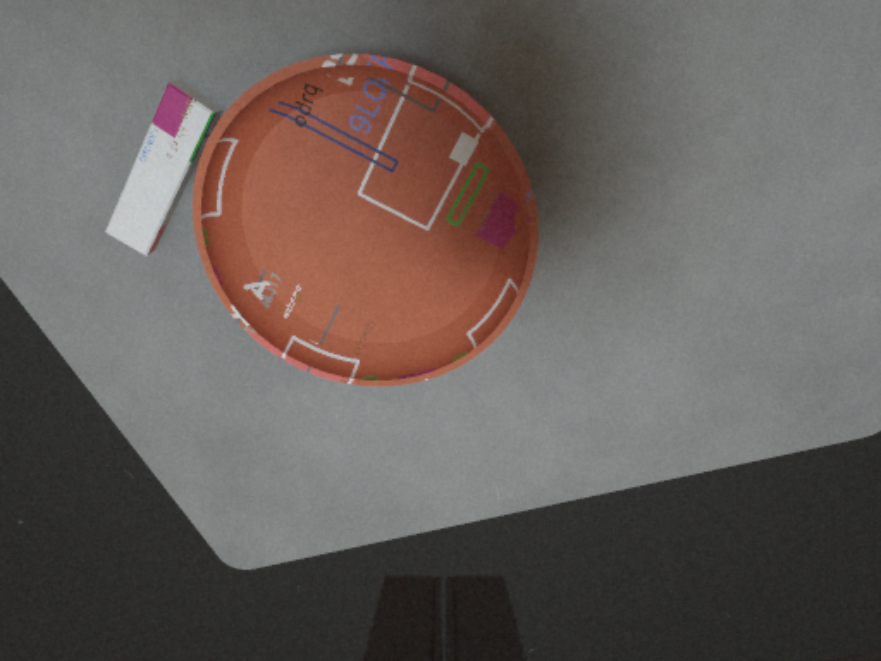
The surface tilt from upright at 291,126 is 89°.
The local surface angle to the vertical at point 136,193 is 90°.
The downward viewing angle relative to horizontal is 61°.
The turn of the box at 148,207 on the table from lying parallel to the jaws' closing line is 55°.
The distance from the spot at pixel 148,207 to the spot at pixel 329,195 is 7.1 cm.
